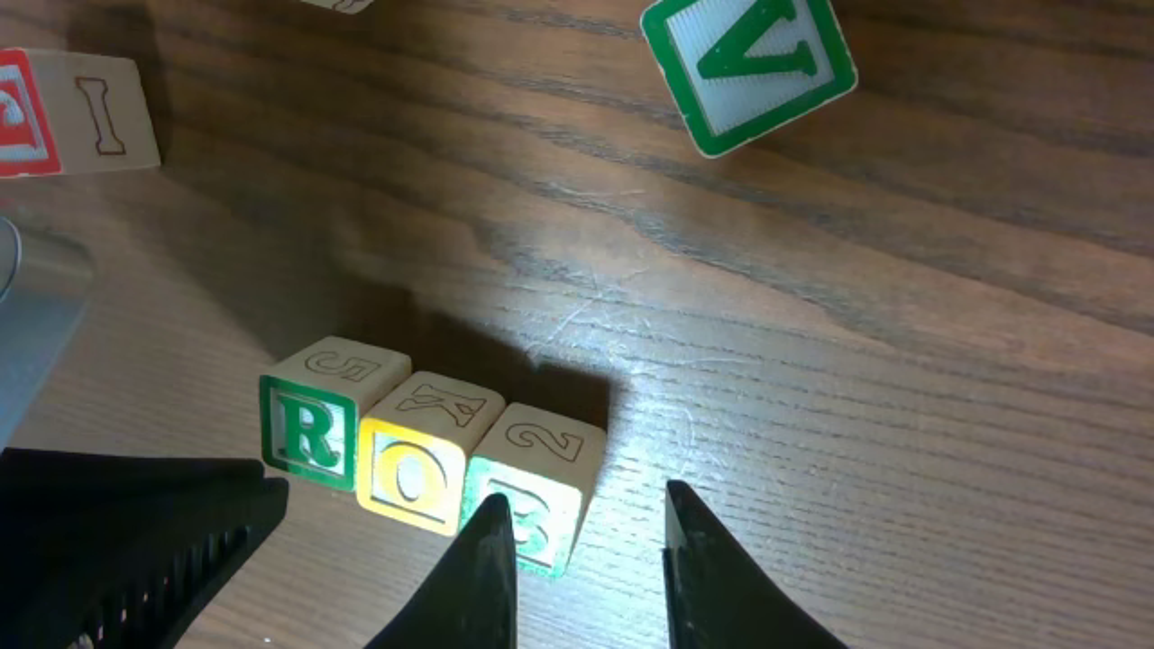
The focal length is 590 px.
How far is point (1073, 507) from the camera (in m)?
0.144
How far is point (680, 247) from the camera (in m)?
0.147
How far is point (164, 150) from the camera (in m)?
0.176
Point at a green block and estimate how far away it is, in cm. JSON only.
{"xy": [543, 498], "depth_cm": 14.4}
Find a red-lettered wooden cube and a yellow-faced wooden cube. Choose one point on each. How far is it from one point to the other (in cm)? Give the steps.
Red-lettered wooden cube: pixel (74, 109), depth ≈ 15.2 cm
Yellow-faced wooden cube: pixel (422, 429), depth ≈ 14.9 cm
Difference in the image plane ≈ 12.4 cm
Depth difference = 15.2 − 14.9 = 0.3 cm
Straight-line distance = √(difference in the image plane² + depth difference²) = √(12.4² + 0.3²) = 12.4 cm
